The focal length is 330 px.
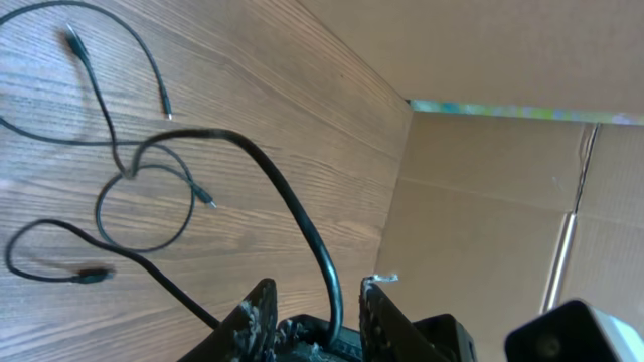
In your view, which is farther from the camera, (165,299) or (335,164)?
(335,164)

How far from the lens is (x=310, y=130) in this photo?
2.158ft

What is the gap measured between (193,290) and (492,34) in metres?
0.630

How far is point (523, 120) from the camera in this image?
2.683ft

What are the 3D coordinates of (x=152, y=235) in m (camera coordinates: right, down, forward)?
(-0.235, 0.075, 0.449)

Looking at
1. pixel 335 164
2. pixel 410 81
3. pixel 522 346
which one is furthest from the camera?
pixel 410 81

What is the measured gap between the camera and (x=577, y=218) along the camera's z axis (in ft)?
2.365

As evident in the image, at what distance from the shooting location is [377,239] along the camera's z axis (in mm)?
968

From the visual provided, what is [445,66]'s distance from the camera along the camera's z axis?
68.1 cm

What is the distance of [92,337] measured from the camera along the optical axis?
0.411 metres

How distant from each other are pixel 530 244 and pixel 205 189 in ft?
2.409

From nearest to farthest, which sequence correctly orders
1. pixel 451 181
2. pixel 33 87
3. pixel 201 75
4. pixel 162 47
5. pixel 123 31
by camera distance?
1. pixel 33 87
2. pixel 123 31
3. pixel 162 47
4. pixel 201 75
5. pixel 451 181

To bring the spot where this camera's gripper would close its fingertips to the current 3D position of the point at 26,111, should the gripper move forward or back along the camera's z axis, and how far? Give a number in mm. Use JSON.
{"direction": "forward", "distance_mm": 231}

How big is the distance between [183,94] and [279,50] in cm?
19.3

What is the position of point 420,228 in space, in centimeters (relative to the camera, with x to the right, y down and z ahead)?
(27.7, 13.5, 93.2)

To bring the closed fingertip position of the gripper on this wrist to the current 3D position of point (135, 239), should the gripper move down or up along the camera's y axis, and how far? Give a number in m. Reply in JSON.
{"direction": "down", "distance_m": 0.044}

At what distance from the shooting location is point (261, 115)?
21.81 inches

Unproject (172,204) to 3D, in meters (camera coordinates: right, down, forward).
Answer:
(-0.213, 0.033, 0.462)

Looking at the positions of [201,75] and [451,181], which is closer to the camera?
[201,75]

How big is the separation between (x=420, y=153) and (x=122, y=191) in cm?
78.2

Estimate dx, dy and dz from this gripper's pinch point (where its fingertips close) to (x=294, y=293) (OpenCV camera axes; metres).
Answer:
(-0.062, 0.209, 0.617)

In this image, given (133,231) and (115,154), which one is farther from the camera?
(133,231)

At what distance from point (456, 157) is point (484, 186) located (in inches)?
4.32

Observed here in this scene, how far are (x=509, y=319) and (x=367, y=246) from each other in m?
0.382

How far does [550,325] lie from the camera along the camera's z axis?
5.13 inches

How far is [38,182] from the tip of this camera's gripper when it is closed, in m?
0.391

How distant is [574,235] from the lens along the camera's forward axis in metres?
0.720
